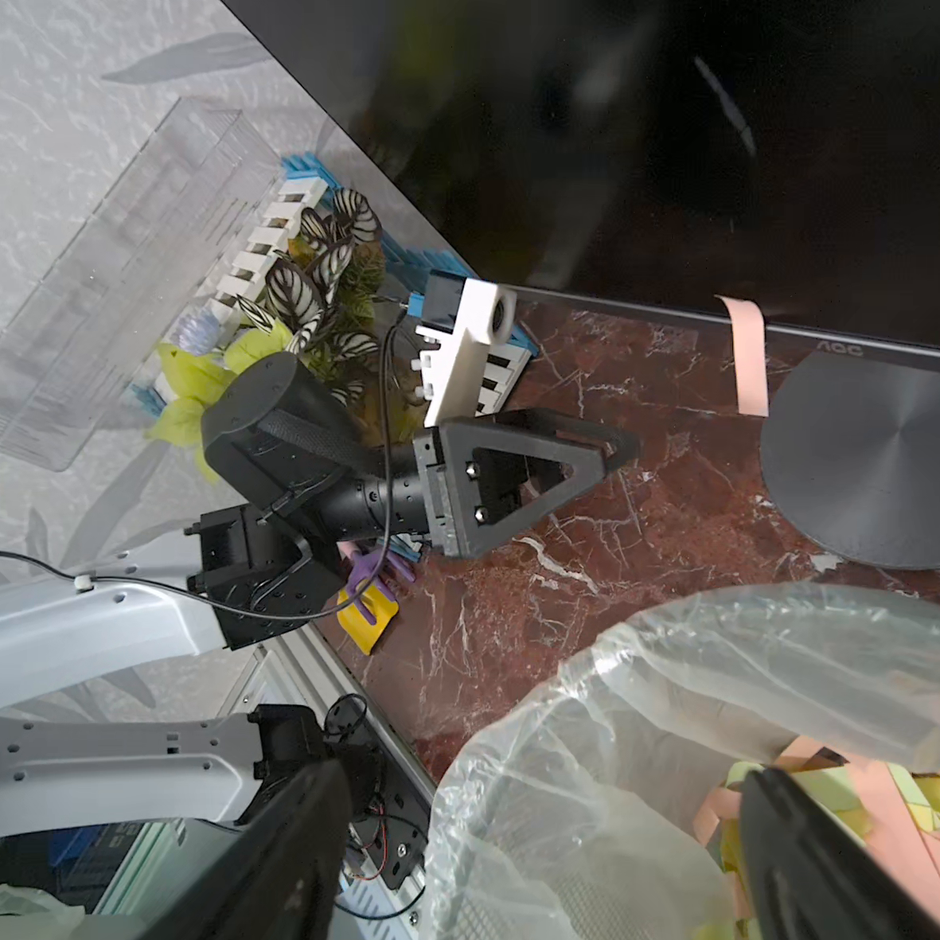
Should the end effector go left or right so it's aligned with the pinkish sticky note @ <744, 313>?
Pretty sure it's right.
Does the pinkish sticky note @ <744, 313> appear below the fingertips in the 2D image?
No.
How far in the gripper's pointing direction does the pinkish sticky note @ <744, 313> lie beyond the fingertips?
Roughly 9.6 inches ahead of the tips.
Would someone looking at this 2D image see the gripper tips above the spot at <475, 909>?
Yes.
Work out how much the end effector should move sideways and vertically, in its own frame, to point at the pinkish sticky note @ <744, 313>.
Go 4.4 inches right and 1.3 inches up.
